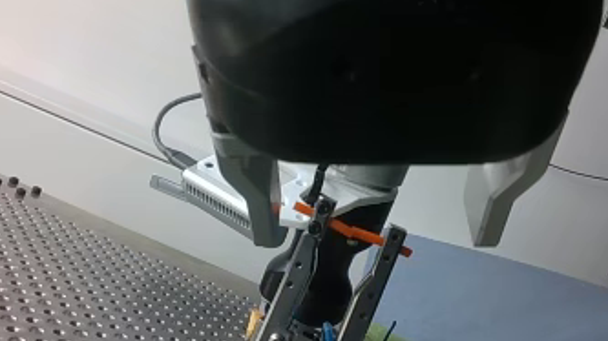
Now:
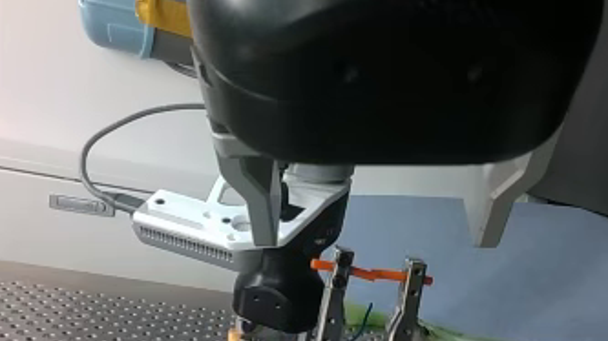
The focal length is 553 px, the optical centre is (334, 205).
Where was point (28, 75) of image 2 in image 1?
[162, 67]
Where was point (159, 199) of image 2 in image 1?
[209, 163]
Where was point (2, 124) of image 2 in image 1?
[130, 106]
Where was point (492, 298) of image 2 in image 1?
out of view
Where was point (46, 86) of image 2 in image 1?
[175, 80]
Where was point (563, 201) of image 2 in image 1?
out of view
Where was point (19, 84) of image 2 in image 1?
[152, 74]
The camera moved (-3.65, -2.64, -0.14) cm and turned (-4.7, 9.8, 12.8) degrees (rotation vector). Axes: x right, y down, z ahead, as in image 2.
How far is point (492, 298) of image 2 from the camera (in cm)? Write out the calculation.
In image 1: out of view, so can't triangulate
Depth by eye ≈ 79.5 cm
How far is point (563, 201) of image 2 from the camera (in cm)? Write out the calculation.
In image 1: out of view, so can't triangulate
Depth by eye ≈ 123.3 cm
